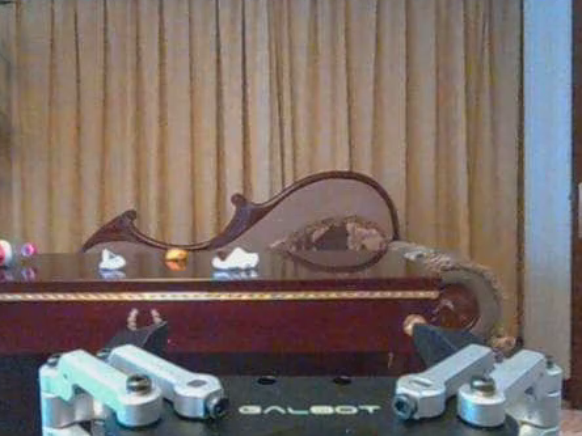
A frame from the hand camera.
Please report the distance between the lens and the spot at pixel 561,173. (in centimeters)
241.3cm.
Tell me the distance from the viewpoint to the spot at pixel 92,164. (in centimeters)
312.6cm.
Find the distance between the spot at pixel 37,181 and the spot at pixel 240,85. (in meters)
1.397m.
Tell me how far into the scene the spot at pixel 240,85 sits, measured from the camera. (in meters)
3.104m.
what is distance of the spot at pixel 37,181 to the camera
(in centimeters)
311.5cm.
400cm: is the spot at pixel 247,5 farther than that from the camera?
No.
